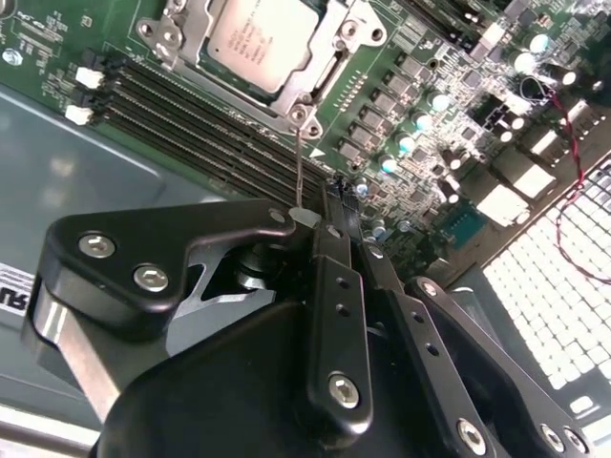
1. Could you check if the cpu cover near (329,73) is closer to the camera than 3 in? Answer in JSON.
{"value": false}
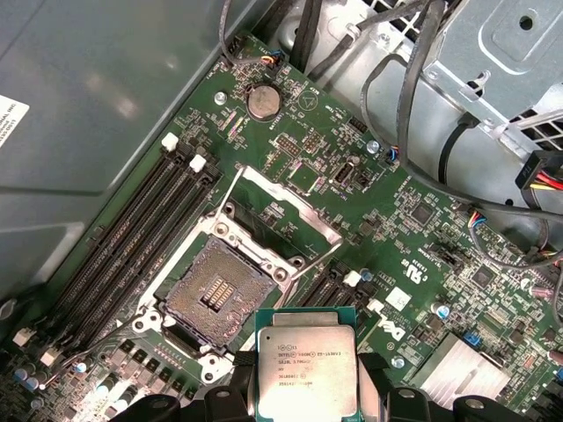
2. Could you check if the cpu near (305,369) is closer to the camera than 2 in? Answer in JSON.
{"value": false}
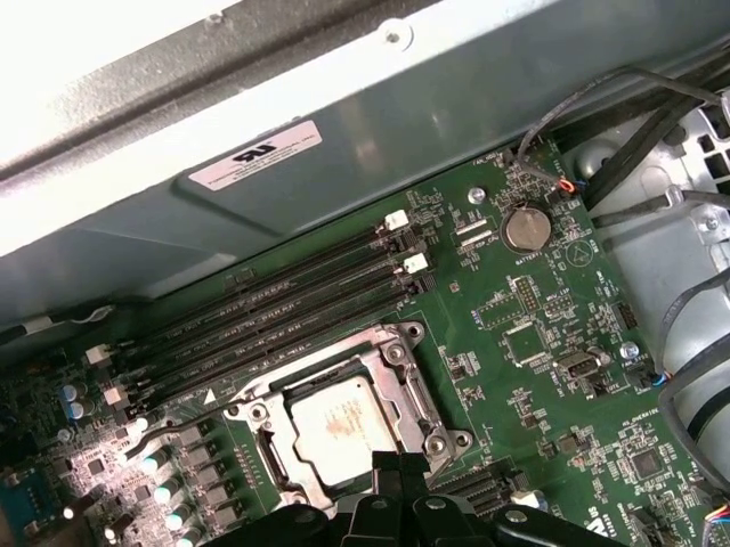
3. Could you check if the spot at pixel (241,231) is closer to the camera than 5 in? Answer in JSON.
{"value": false}
